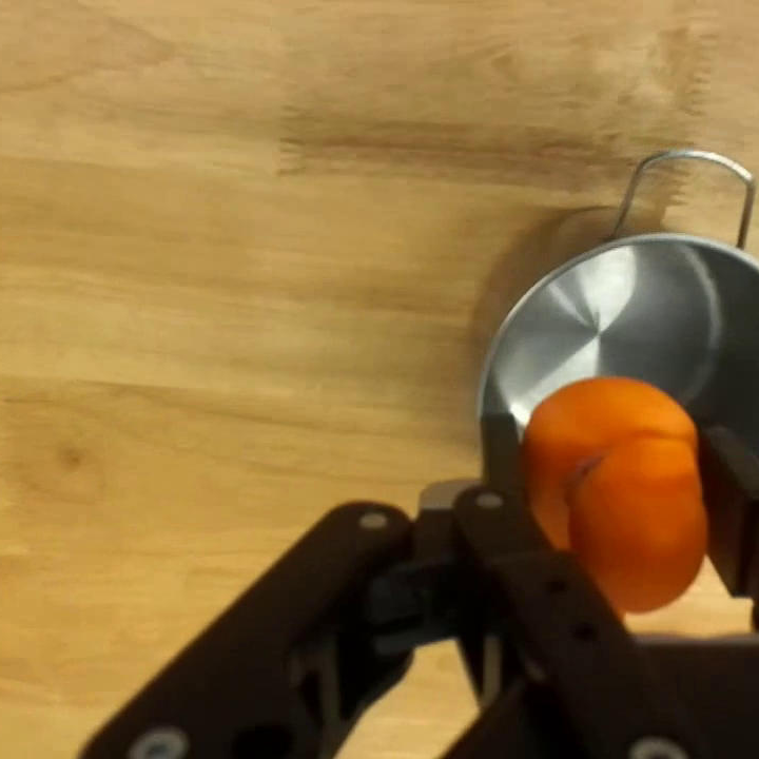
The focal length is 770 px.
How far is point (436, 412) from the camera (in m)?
0.291
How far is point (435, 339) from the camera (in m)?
0.280
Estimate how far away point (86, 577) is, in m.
0.313
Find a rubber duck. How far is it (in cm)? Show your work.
Position in the image: (627, 501)
Edges: (602, 377), (628, 613)
Span in pixels = sqrt((628 - 602)^2 + (613 - 377)^2) = 237 px
Physical span ≈ 4.8 cm
Depth = focal length * physical span / span in pixels = 770 * 4.8 / 237 = 15.6 cm
